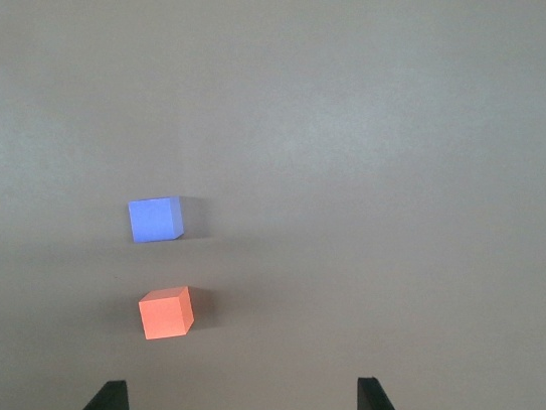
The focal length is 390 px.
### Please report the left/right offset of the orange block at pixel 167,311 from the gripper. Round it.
Left: 14 cm.

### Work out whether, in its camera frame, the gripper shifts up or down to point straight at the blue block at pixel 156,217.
Up.

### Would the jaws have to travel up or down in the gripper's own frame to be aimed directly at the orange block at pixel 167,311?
Down.

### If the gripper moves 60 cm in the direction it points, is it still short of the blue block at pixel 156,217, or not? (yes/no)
No.

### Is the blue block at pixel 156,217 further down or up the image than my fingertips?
Up.

